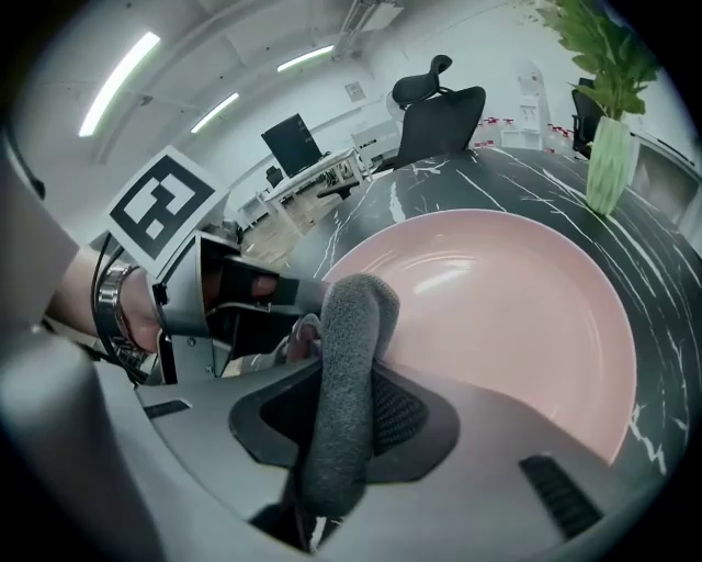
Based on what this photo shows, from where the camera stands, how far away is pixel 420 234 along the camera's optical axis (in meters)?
0.165

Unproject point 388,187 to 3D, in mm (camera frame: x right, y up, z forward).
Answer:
(83, 202, 337)

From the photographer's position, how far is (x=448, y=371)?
9.7 cm

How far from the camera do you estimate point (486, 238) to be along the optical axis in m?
0.132

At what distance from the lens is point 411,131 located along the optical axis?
1.955 ft

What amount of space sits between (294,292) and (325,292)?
0.026 meters

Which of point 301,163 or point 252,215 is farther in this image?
point 252,215

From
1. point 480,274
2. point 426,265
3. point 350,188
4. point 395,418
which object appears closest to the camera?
point 395,418

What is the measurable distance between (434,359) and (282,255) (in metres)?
2.452

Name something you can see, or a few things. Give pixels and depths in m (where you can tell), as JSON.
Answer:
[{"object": "plate", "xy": [516, 296]}, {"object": "rolled grey cloth", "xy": [351, 350], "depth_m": 0.087}]

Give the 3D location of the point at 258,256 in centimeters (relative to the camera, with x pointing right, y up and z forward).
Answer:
(-169.2, 39.1, 275.4)

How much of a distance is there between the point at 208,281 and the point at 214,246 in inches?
0.91

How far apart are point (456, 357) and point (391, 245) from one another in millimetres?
122

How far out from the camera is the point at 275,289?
0.104 meters

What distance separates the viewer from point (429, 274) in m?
0.152

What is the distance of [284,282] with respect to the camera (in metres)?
0.106

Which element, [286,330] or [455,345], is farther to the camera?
[286,330]

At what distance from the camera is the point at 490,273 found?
122 mm
